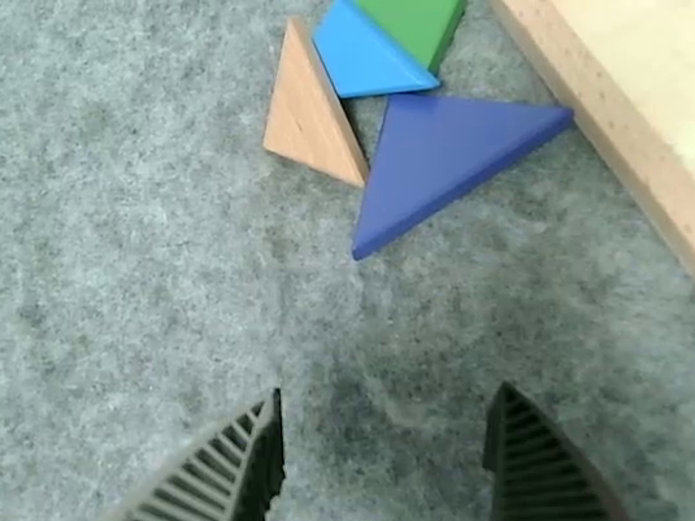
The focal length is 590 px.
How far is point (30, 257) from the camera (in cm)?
16.6
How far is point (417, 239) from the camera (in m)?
0.140
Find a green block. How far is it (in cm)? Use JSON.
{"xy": [422, 25], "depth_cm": 14.9}
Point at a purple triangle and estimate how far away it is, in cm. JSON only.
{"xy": [442, 146], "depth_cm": 14.0}
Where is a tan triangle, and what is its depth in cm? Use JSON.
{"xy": [309, 130], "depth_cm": 14.5}
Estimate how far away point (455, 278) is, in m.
0.135
